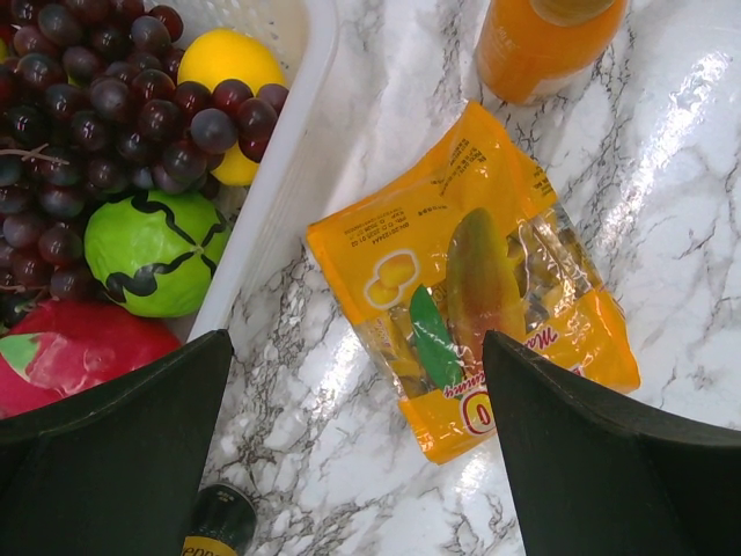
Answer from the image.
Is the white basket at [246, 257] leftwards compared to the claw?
yes

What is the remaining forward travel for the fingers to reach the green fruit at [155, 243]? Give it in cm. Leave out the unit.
8.8

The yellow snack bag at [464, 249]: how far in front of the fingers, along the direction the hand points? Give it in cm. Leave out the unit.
7.9

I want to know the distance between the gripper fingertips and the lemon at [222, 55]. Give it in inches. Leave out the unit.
7.1

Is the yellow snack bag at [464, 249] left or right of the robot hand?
right

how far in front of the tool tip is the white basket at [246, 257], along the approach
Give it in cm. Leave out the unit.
6.5

